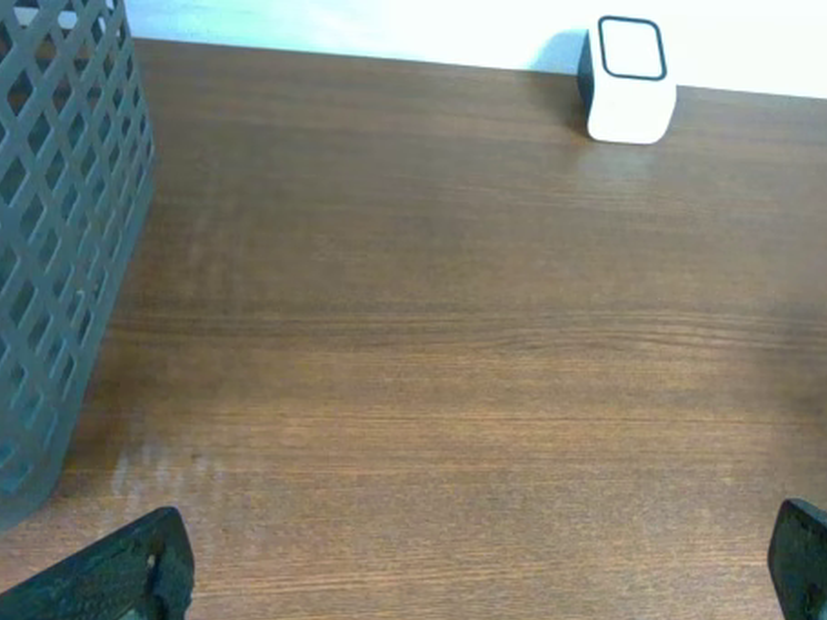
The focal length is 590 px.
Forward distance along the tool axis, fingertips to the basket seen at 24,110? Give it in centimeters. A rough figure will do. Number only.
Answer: 22
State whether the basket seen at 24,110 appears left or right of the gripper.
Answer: left
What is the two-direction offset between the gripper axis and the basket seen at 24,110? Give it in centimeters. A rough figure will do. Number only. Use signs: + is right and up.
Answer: -22, 4
